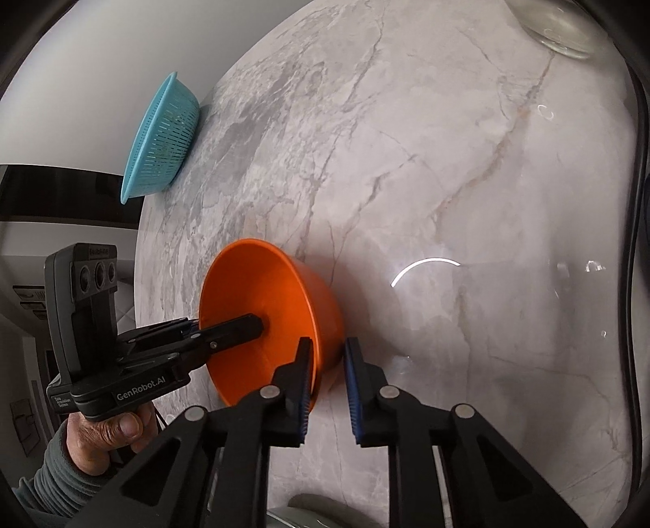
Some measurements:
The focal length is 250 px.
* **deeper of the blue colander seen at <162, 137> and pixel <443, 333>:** The blue colander seen at <162, 137>.
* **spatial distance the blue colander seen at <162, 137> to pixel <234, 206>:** 7.4 inches.
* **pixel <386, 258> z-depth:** 5.1 inches.
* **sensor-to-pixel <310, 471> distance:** 6.2 inches.
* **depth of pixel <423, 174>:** 4.6 inches.
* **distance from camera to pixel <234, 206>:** 8.5 inches.
